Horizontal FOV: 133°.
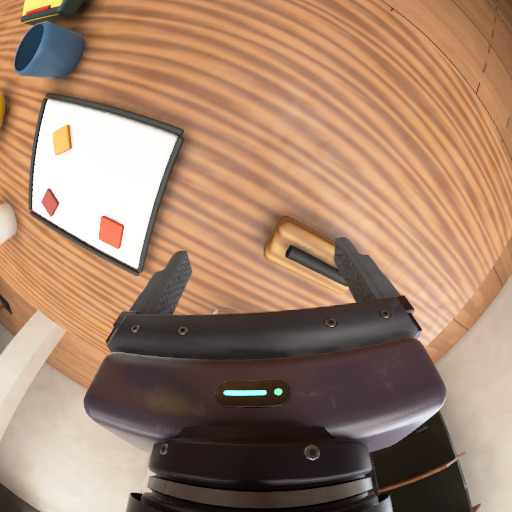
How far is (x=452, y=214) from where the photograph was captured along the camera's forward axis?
0.254 meters

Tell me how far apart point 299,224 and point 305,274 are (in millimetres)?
62

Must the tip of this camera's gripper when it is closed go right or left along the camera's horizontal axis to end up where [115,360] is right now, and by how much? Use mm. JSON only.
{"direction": "left", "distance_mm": 51}

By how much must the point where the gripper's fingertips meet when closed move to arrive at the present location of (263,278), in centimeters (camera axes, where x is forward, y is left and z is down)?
(14.9, -0.7, 3.2)

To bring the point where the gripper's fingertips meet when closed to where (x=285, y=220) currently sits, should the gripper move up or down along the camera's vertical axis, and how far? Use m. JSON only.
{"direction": "up", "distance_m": 0.039}

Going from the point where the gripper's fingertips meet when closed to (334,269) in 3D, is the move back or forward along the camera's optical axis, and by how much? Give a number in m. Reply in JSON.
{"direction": "forward", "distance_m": 0.087}

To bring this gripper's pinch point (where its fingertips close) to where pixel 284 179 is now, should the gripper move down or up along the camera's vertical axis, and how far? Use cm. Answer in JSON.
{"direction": "up", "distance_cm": 8.9}

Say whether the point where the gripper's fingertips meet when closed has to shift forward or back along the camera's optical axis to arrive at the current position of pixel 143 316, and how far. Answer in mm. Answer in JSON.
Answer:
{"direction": "back", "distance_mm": 85}

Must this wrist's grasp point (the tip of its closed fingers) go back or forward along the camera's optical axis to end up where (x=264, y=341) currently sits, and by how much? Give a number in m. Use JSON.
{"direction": "back", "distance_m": 0.099}

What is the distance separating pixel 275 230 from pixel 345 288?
12.3 centimetres

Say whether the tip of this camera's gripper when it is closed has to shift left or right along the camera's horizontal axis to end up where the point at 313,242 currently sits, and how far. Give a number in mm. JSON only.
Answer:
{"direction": "right", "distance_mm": 62}

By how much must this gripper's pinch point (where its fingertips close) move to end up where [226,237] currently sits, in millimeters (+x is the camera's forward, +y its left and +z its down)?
(120, 42, -24)

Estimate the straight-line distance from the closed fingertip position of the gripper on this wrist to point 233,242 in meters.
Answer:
0.129

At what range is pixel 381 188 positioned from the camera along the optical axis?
246mm

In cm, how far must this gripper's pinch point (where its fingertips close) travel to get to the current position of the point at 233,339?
10.1

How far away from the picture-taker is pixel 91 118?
0.630ft

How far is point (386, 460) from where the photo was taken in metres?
1.260

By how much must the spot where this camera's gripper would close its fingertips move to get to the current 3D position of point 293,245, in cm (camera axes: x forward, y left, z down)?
(8.5, -3.9, -1.2)

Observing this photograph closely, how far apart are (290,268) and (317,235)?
0.168ft

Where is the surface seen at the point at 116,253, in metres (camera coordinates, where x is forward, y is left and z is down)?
(0.285, 0.208, -0.004)
